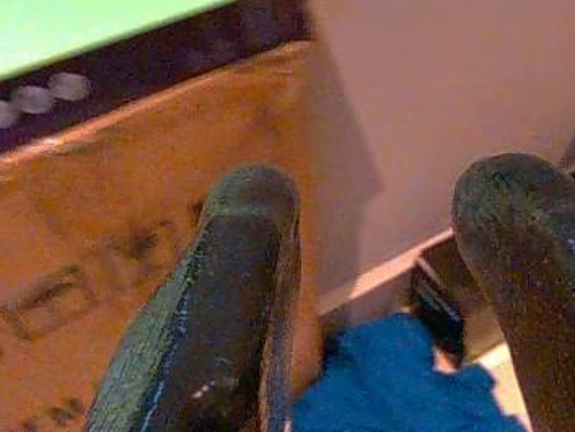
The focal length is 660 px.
**Is the separation between the crumpled blue cloth at (x=409, y=419) and the camera under 400 mm? (yes/no)**
no

**How distant is the point at (x=500, y=413) from the crumpled blue cloth at (x=409, y=419)? Roughly is fine. Reply in plain English.**
About 114 mm.

**Compute the depth of the point at (x=500, y=413) in camera coordinates. Roughly is fine. Reply in plain English.**
That's 760 mm.

**Distance between the point at (x=126, y=196) and the point at (x=157, y=106) please
Roughly is fine. Reply in plain English.**
Around 61 mm, point to point.

**Camera-to-point at (x=386, y=427) range? Roughly is fine. Reply in plain English.**
Maybe 723 mm.

**From the viewpoint of this shot, is the point at (x=157, y=106) under 200 mm away? (yes/no)**
no

**How far apart, point to point, are the point at (x=46, y=409) and the point at (x=386, y=427)? Roughly is fine. Reply in plain English.**
Close to 364 mm.

